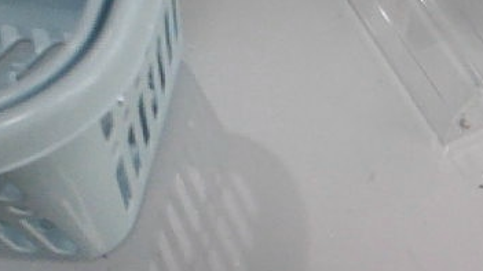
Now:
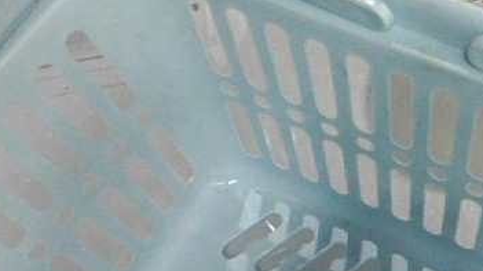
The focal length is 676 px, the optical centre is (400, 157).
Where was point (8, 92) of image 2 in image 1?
out of view
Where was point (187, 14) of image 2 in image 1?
out of view
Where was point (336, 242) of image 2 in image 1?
out of view
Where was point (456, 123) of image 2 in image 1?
out of view
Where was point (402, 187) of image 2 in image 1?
out of view
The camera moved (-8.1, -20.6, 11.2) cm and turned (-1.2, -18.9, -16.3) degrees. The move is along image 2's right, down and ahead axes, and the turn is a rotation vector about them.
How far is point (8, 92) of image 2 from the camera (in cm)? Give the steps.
Match in image 1: out of view, so can't triangulate
Depth ≈ 25.9 cm
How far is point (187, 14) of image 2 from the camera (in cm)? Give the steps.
Match in image 1: out of view, so can't triangulate
Depth ≈ 29.3 cm
